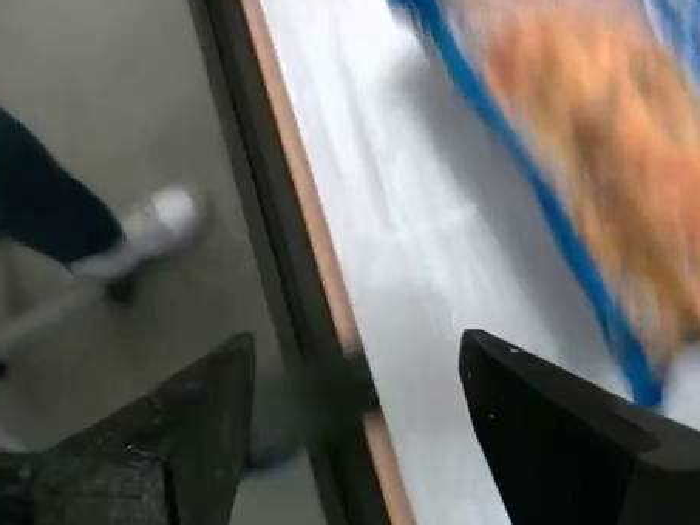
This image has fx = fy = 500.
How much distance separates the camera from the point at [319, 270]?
The camera is 16.8 cm from the point at [319, 270].

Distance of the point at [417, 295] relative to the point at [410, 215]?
2.6 cm

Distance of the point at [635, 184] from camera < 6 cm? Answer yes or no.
No

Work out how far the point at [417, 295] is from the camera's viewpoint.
Roughly 16.2 cm.

